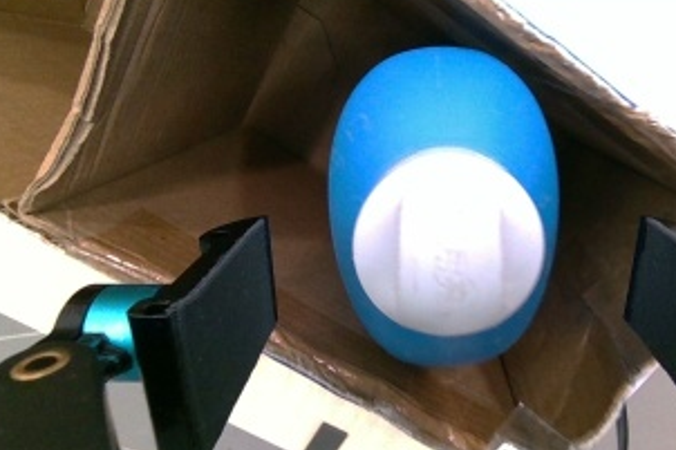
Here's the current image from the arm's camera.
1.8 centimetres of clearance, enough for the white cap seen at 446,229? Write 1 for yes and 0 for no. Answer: 0
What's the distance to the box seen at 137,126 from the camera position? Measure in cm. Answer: 13.5 centimetres
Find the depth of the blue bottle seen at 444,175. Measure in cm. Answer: 7.4 centimetres
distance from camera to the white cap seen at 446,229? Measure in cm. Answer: 7.5 centimetres
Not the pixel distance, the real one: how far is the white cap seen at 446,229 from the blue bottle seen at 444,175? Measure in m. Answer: 0.008 metres
